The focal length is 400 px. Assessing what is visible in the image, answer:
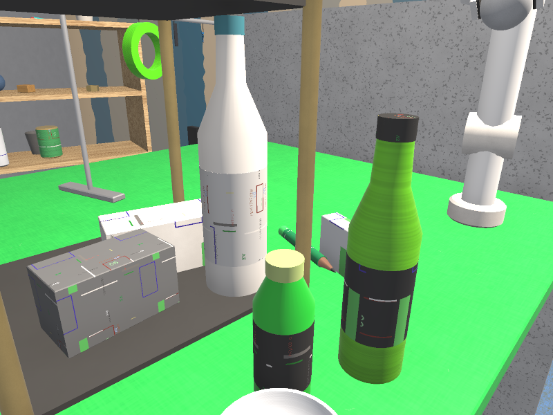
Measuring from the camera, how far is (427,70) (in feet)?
2.998

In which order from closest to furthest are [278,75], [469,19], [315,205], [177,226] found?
[177,226]
[315,205]
[469,19]
[278,75]

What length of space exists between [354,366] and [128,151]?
4.790ft

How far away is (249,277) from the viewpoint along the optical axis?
469mm

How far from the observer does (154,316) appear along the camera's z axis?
436mm

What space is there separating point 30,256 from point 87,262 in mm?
224

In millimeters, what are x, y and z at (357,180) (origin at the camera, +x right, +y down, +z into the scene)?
(187, -61, 928)

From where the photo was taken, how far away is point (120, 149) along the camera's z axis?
1.629 m

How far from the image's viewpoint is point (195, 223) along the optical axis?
0.512 m

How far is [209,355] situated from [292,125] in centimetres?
93.8

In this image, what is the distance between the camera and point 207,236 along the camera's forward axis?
1.510 feet

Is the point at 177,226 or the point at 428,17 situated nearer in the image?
the point at 177,226

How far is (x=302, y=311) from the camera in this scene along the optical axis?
0.303 m

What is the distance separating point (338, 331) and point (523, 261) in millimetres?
329

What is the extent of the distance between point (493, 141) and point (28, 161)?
1474 mm

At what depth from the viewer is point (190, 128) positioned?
263.4 centimetres

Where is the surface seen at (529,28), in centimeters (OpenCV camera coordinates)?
(36.2, -25.6, 57.5)

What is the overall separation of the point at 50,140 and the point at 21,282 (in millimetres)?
1144

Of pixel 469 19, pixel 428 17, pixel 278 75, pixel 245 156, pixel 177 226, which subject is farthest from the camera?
pixel 278 75

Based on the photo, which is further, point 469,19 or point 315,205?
point 469,19

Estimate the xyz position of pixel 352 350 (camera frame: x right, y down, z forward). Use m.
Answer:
(0.068, 0.127, 0.357)

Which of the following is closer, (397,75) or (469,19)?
(469,19)

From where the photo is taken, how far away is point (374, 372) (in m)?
0.354
